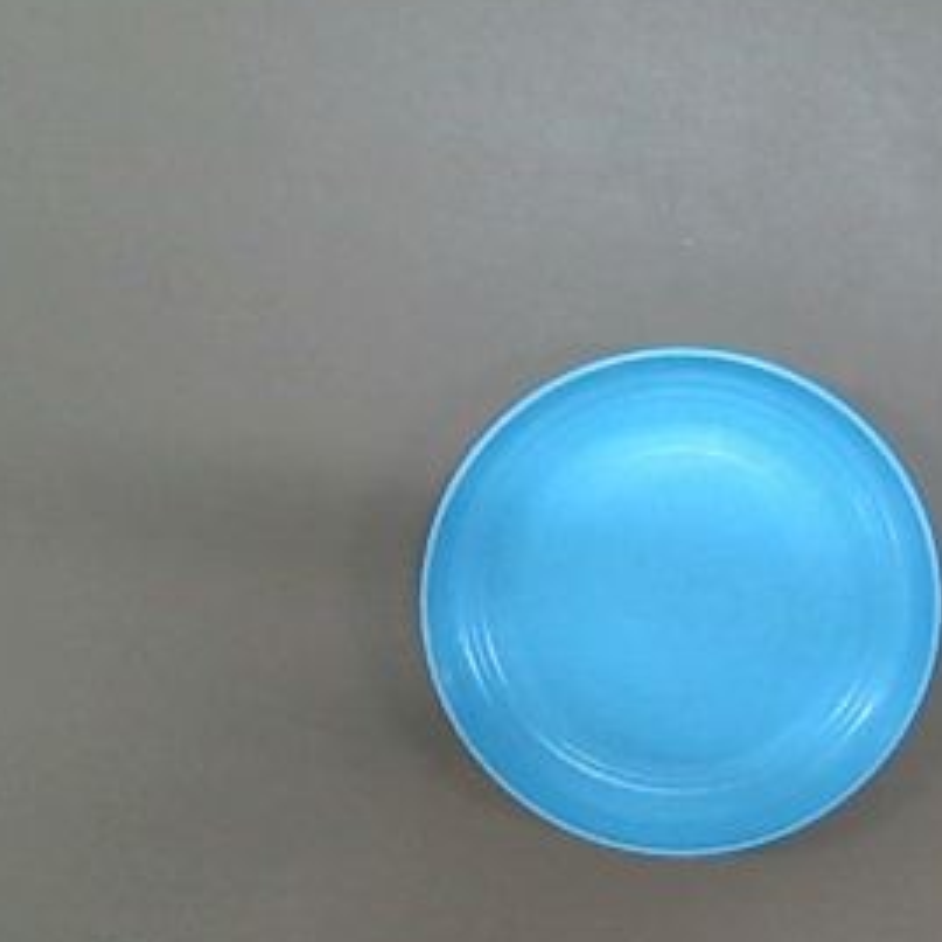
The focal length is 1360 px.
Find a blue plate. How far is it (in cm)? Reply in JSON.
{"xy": [677, 597], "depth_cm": 53.5}
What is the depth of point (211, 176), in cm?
51.6
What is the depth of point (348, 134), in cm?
51.4
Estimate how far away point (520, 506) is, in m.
0.528
